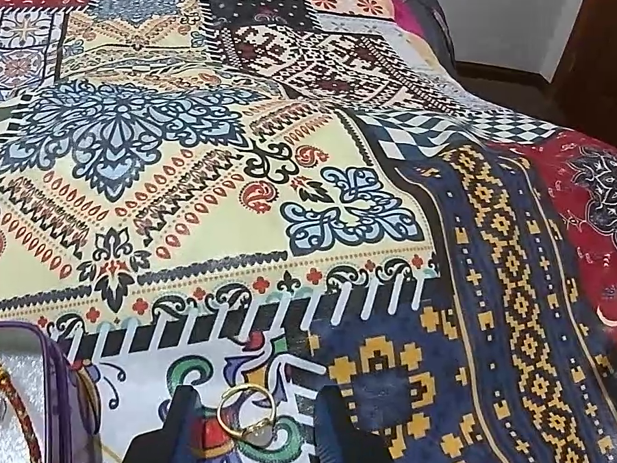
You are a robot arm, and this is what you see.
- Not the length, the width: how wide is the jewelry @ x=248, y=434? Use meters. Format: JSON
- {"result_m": 0.018}
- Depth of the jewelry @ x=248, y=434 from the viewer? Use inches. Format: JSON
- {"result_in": 4.9}
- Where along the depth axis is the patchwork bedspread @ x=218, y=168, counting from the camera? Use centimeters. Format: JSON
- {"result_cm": 15.7}
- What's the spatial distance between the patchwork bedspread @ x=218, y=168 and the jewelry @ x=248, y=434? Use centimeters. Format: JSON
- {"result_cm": 9.8}
